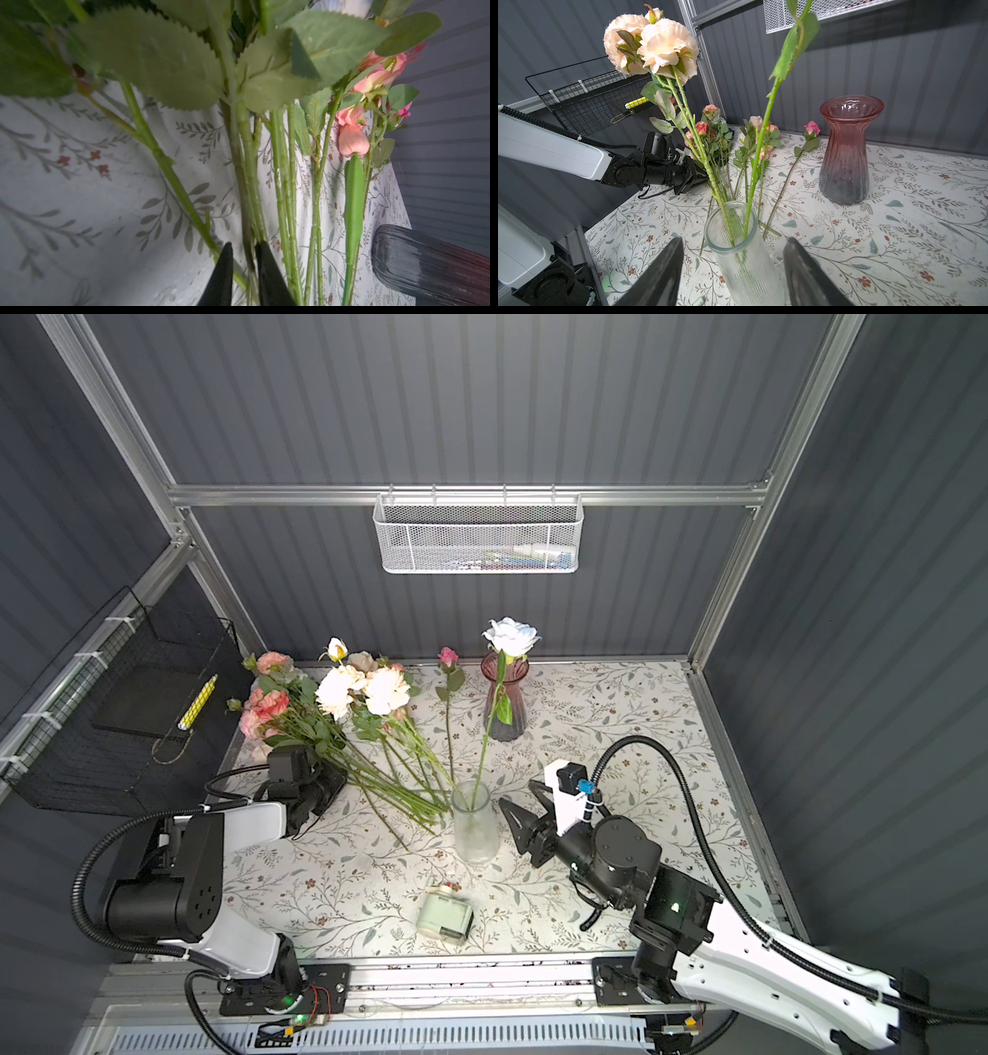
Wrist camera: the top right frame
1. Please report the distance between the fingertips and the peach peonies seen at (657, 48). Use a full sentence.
From the end effector fingertips to the peach peonies seen at (657, 48) it is 232 mm.
